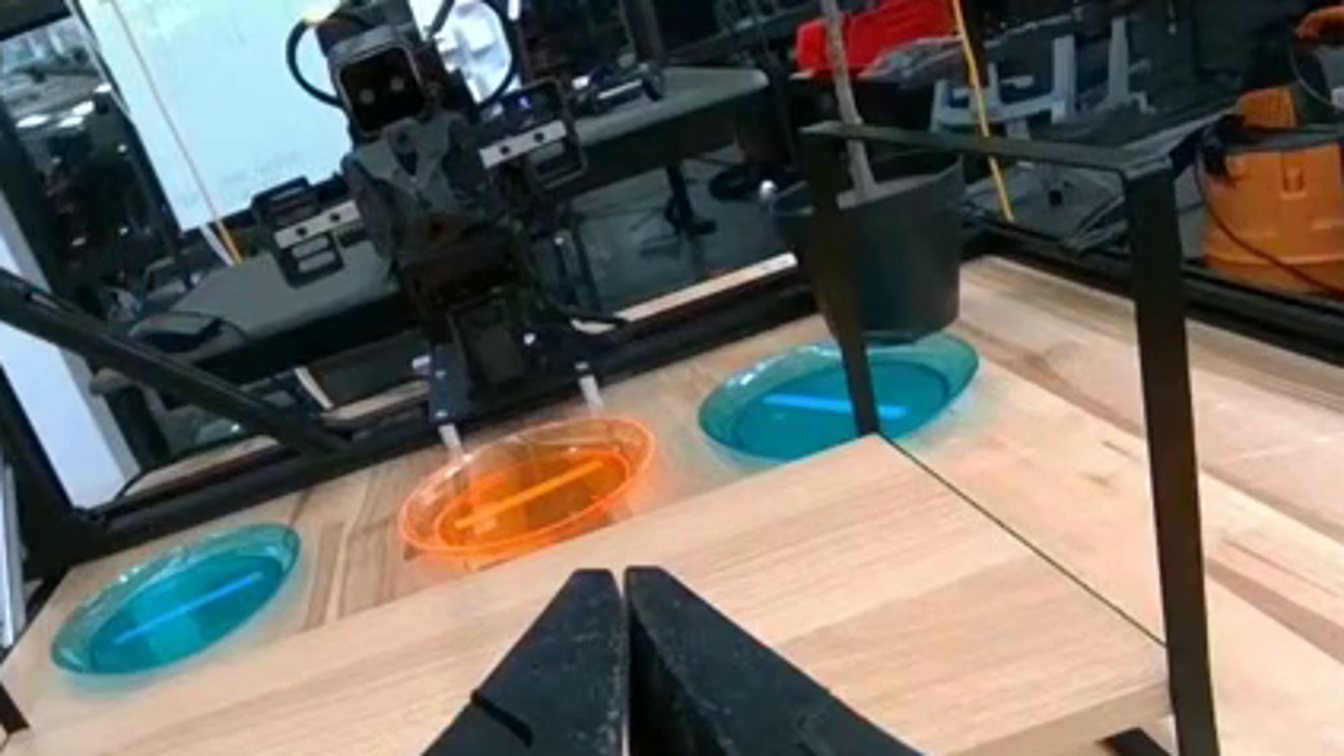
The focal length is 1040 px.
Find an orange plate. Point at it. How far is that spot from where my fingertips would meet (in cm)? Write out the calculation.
Where the fingertips would meet: pixel (624, 613), depth ≈ 10.9 cm
Orange plate: pixel (538, 484), depth ≈ 62.8 cm
Ahead = object depth − fingertip depth = 62.8 − 10.9 = 51.9 cm
Right of the fingertips ≈ -0.1 cm
Down from the fingertips ≈ 1.0 cm
Straight-line distance = √(ahead² + right² + down²) = √(51.9² + (-0.1)² + 1.0²) = 51.9 cm
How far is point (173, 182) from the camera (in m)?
3.252
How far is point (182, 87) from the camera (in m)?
3.162
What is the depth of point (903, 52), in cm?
227.7
